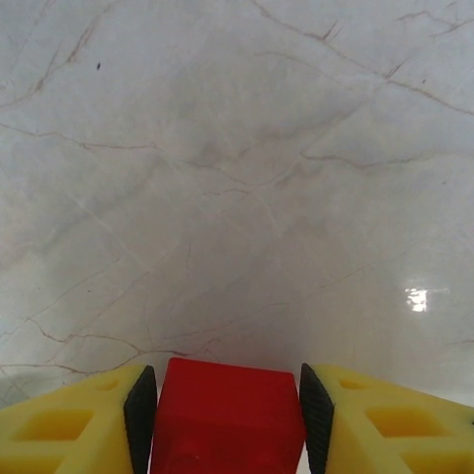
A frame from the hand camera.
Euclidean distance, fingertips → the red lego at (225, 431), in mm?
15 mm.
